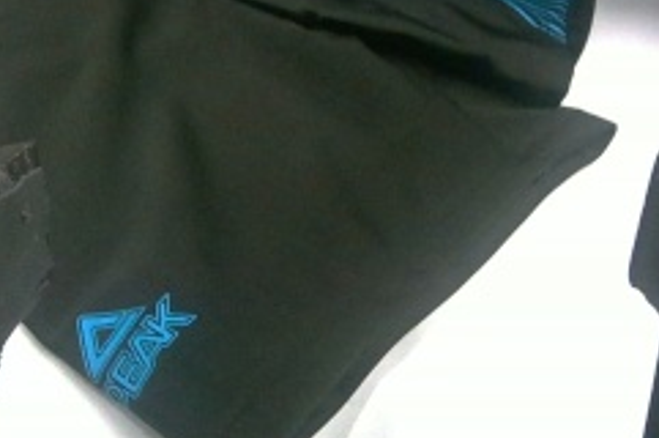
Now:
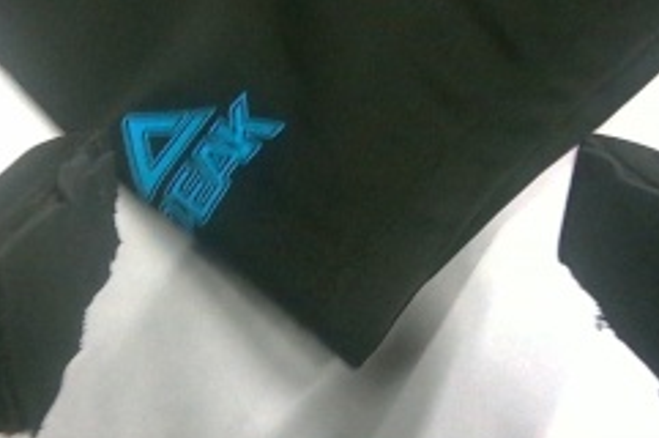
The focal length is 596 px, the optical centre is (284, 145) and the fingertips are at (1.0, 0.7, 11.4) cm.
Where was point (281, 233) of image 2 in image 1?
[193, 400]
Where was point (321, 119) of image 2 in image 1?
[226, 307]
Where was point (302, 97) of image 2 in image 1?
[212, 291]
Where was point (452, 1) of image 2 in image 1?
[335, 203]
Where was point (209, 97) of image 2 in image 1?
[141, 297]
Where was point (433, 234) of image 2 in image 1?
[313, 392]
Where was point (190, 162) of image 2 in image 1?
[126, 349]
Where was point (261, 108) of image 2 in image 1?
[180, 302]
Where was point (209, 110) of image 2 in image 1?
[141, 308]
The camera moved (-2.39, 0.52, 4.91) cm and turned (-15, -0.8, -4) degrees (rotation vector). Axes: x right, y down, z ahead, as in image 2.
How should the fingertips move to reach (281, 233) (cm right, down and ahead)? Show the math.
In image 1: (193, 400)
Lens distortion: small
Corrected for the turn = (193, 400) rotated by (15, 0.8, 4) degrees = (197, 224)
Shift in x = 197 - 281 = -84 px
Pixels from centre = 197 - 284 = -87 px
Depth = (focal length · move right - pixels from centre · move ahead) / shift = (596 · (-2.39) - (-87) · 4.91) / (-84) = (-1424.44 - (-427.17)) / (-84) = -997.27 / (-84) = 11.9 cm
Right of the camera = (x - centre x) · depth / focal length = (281 - 284) · 11.9 / 596 = -0.1 cm
Down from the camera = (y - centre y) · depth / focal length = (233 - 145) · 11.9 / 596 = 1.8 cm
From the fingertips = (right, down, depth) - fingertips = (-0.1, 1.8, 11.9) - (1.0, 0.7, 11.4) = (-1.1, 1.1, 0.5) cm
Would the fingertips close on that exact spot? maybe
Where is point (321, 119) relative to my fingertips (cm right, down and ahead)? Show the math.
In image 1: (226, 307)
Lens distortion: small
Corrected for the turn = (226, 307) rotated by (15, 0.8, 4) degrees = (231, 143)
Shift in x = 231 - 321 = -90 px
Pixels from centre = 231 - 284 = -53 px
Depth = (focal length · move right - pixels from centre · move ahead) / shift = (596 · (-2.39) - (-53) · 4.91) / (-90) = (-1424.44 - (-260.23)) / (-90) = -1164.21 / (-90) = 12.9 cm
Right of the camera = (x - centre x) · depth / focal length = (321 - 284) · 12.9 / 596 = 0.8 cm
Down from the camera = (y - centre y) · depth / focal length = (119 - 145) · 12.9 / 596 = -0.6 cm
From the fingertips = (right, down, depth) - fingertips = (0.8, -0.6, 12.9) - (1.0, 0.7, 11.4) = (-0.2, -1.3, 1.5) cm
Would the fingertips close on that exact spot? no
